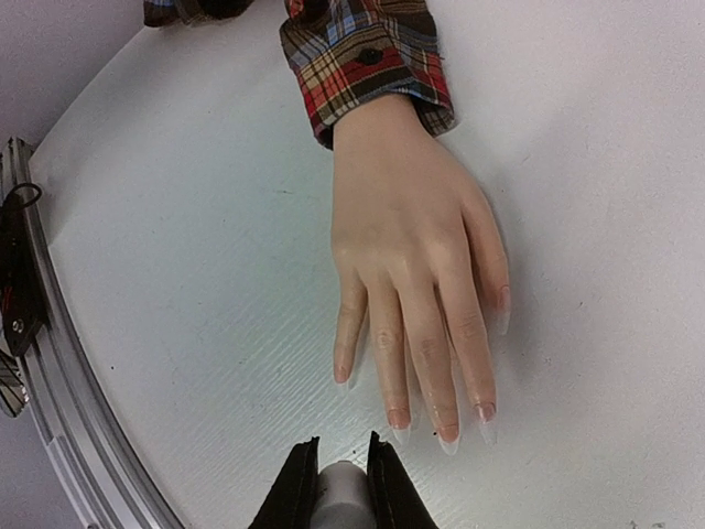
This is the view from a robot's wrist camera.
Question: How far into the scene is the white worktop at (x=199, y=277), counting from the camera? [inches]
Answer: Around 9.6 inches

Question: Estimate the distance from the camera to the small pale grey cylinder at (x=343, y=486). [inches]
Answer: Around 2.9 inches

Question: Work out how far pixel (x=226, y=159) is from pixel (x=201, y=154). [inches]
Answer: Around 1.1 inches

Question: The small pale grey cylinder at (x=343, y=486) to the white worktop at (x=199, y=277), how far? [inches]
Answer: Around 7.9 inches

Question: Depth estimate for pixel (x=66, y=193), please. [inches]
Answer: Around 12.5 inches

